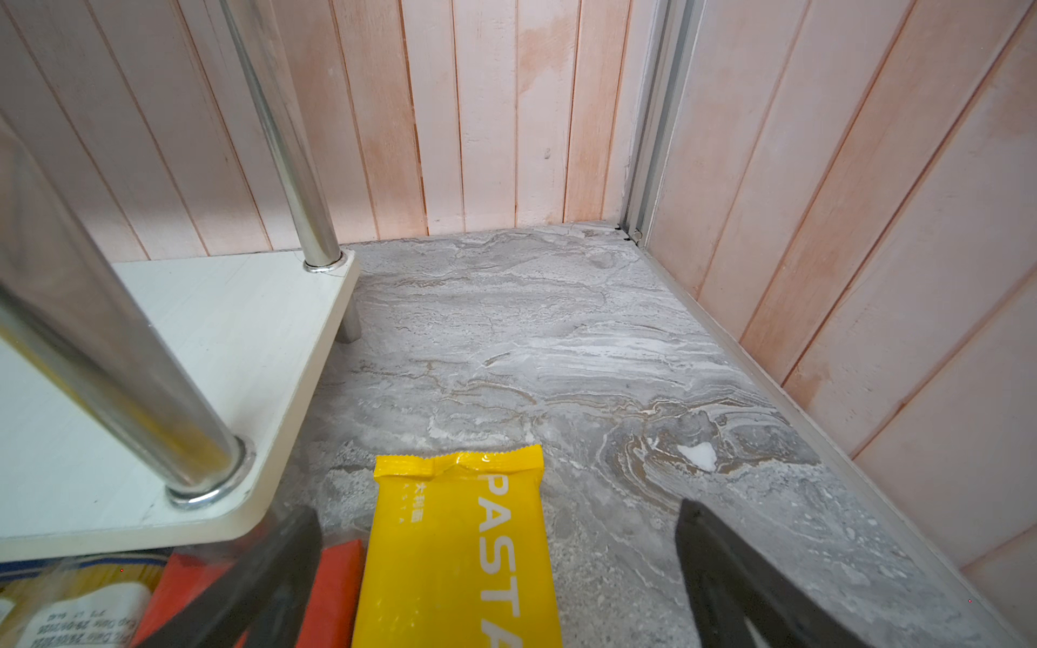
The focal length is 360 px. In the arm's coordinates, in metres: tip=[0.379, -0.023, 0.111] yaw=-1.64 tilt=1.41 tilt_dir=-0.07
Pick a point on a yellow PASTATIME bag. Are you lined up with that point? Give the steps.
Yellow PASTATIME bag: pixel (459, 586)
Where the gripper would land, going straight down: (497, 630)
Error right in the image ≈ -0.016 m
Error up in the image ≈ 0.014 m
Image right, in the arm's axes = (cos(yaw), sin(yaw)) = (cos(-1.64), sin(-1.64)) = (-0.069, -0.998)
Image up, in the arm's axes = (-sin(yaw), cos(yaw)) = (0.998, -0.069)
Move = error right × image right + error up × image up = -0.016 × (-0.069, -0.998) + 0.014 × (0.998, -0.069) = (0.015, 0.015) m
Target = tip + move = (0.379, -0.023) + (0.015, 0.015) = (0.394, -0.008) m
Distance to move = √(0.015² + 0.015²) = 0.021 m
Lined up (within 0.02 m)? 0.021 ≥ 0.02, so no
